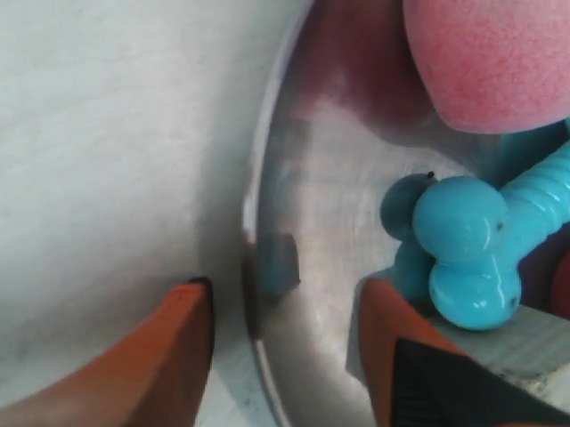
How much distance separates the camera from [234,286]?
0.397ft

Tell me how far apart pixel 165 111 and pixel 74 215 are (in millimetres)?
31

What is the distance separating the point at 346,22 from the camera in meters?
0.12

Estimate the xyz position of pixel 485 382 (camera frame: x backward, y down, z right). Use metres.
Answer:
(-0.072, 0.031, 0.033)

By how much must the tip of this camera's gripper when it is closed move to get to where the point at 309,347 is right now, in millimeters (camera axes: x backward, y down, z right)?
(-10, 13, 6)

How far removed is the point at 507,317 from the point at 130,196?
12.0cm

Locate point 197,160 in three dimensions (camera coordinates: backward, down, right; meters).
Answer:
(-0.109, -0.008, -0.022)

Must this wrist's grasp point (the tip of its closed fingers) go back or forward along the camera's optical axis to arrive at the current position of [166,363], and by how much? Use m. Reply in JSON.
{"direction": "back", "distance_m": 0.040}

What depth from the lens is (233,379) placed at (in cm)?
12.4

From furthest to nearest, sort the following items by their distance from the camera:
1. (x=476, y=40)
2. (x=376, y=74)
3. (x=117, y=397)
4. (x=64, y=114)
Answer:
(x=376, y=74) → (x=476, y=40) → (x=64, y=114) → (x=117, y=397)

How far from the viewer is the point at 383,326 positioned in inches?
3.84

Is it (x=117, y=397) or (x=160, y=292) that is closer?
(x=117, y=397)

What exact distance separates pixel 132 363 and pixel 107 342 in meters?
0.03

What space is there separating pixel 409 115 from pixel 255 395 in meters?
0.10

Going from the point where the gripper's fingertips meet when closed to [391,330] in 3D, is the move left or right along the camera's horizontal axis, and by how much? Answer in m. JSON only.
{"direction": "right", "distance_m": 0.021}

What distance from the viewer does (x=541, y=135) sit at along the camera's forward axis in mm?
179

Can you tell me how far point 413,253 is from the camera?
15.2 centimetres

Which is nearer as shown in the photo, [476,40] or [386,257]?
[476,40]

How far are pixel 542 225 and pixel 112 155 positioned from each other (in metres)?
0.14

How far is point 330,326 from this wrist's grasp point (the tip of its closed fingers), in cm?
2.1

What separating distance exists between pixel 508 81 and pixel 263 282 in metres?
0.08

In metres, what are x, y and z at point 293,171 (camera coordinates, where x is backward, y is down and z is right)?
(-0.123, -0.006, 0.003)

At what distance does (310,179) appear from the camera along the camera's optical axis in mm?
126

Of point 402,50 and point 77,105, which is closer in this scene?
point 77,105

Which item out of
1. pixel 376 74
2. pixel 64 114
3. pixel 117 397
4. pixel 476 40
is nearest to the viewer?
pixel 117 397

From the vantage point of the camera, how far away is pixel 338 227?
0.13 meters

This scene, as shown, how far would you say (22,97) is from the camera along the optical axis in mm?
89
